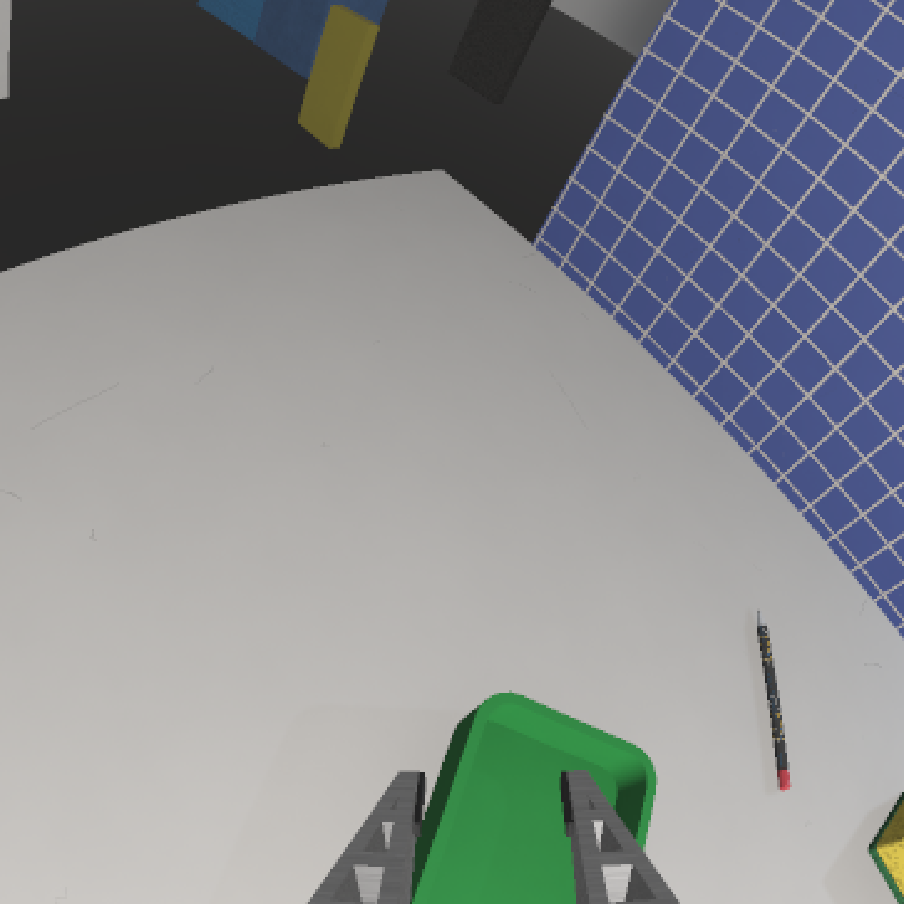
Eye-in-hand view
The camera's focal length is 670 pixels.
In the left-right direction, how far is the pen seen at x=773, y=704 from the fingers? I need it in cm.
It's 17.2 cm right.
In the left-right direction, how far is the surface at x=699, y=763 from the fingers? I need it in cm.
It's 11.4 cm right.
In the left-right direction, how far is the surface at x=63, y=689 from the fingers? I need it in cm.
It's 17.8 cm left.
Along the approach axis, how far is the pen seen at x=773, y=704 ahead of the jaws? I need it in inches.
Roughly 7.9 in.
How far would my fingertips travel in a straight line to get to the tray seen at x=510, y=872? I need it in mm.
About 164 mm from the tray seen at x=510, y=872.
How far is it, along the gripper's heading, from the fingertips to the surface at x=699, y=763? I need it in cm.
15.9 cm.
